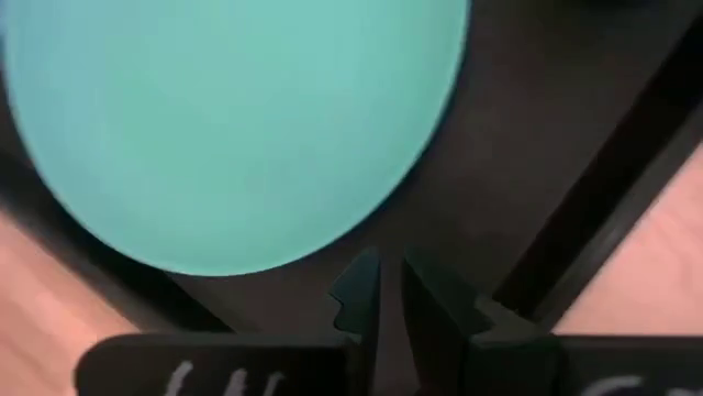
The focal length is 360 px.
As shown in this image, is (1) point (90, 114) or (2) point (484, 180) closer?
(2) point (484, 180)

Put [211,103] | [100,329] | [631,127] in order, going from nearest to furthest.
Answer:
[631,127], [211,103], [100,329]

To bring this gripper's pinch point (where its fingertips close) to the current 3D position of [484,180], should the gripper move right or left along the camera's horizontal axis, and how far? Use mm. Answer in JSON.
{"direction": "right", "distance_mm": 45}

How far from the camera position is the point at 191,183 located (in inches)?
7.31

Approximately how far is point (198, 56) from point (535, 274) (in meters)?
0.189

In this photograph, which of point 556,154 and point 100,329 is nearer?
point 556,154

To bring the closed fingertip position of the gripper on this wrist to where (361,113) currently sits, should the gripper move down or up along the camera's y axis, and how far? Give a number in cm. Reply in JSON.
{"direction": "up", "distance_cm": 5.7}

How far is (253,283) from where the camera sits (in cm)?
18.4

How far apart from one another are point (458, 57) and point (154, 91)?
15.7 centimetres

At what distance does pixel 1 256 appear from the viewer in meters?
0.238

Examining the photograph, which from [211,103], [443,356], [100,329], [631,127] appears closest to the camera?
[443,356]

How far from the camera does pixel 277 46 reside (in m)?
0.170

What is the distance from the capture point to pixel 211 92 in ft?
0.594

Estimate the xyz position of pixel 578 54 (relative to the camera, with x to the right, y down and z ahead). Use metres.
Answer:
(0.088, -0.057, 0.139)

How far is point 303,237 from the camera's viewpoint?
0.542ft

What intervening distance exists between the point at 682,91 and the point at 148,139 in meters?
0.240

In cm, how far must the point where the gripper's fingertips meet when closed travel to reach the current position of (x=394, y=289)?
6.0

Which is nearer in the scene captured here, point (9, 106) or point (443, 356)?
point (443, 356)

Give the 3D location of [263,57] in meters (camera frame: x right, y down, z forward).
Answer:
(-0.044, -0.069, 0.172)

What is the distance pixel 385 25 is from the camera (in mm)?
155

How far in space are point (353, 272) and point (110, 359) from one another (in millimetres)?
56

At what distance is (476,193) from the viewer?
15.2 cm

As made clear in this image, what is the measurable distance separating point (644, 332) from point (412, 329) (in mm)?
112

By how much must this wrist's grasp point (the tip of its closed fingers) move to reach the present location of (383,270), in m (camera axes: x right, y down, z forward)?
(0.004, 0.014, 0.055)

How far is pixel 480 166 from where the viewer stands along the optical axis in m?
0.151

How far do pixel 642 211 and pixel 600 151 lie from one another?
0.027m

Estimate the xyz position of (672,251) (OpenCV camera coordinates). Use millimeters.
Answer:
(120, 19, 133)
